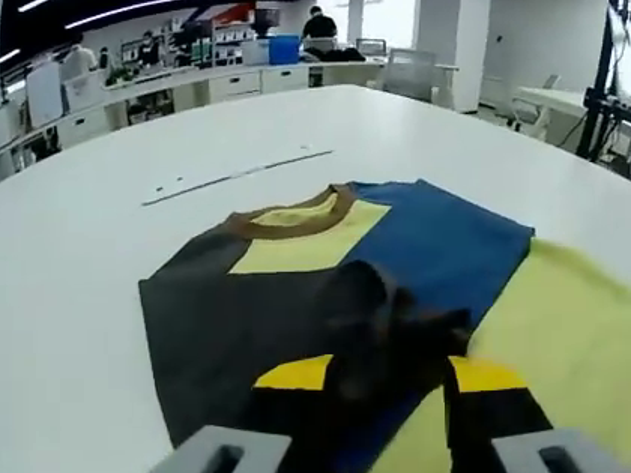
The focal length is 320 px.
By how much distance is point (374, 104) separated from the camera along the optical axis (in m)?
0.763

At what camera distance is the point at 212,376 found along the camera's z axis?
165 mm

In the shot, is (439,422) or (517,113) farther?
(517,113)

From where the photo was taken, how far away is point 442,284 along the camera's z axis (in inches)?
8.42

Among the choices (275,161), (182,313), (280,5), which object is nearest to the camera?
(182,313)

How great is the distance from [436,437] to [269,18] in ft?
18.371

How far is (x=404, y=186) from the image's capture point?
35.0 centimetres

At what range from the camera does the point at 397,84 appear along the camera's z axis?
253.8 cm

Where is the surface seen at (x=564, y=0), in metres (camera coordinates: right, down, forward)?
(3.250, -3.420, 2.471)

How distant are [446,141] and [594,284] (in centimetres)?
37.8

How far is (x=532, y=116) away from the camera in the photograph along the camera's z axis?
2199 millimetres

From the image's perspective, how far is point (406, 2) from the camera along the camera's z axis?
14.324ft

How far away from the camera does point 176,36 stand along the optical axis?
15.022 feet

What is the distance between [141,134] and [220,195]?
497 millimetres

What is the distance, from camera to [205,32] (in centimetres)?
460.7

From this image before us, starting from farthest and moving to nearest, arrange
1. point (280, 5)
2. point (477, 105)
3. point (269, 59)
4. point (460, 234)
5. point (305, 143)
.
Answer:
point (280, 5) → point (477, 105) → point (269, 59) → point (305, 143) → point (460, 234)

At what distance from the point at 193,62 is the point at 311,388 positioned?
237.03 inches

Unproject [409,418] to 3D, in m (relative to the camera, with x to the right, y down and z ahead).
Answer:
(0.043, 0.093, 0.137)

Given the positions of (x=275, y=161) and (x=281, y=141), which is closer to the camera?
(x=275, y=161)

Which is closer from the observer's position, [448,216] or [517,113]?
[448,216]

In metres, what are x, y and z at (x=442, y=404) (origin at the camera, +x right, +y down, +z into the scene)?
(0.062, 0.090, 0.140)

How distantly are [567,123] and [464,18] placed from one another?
2597mm

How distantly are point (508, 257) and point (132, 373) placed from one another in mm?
300
